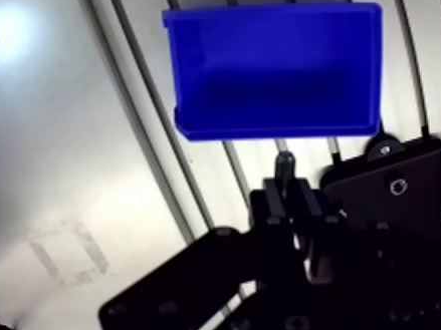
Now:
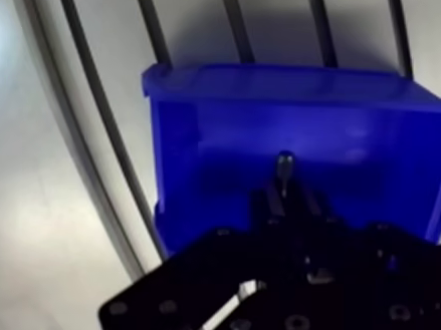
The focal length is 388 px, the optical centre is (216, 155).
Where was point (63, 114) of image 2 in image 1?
[104, 51]
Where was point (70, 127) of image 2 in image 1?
[109, 60]
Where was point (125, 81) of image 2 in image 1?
[148, 24]
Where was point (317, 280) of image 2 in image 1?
on the gripper
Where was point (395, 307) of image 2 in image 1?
on the gripper
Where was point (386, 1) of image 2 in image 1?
out of view
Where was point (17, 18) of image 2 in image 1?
out of view
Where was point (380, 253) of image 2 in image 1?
on the gripper
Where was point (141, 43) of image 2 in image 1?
out of view
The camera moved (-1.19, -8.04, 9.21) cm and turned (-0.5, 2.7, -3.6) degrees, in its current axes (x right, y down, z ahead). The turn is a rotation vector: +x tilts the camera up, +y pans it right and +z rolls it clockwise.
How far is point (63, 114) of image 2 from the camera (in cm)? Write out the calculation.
In image 1: (104, 51)
Lens distortion: too large to triangulate
Estimated depth ≈ 24.6 cm
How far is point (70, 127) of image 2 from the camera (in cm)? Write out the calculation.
In image 1: (109, 60)
Lens distortion: too large to triangulate
Estimated depth ≈ 25.1 cm
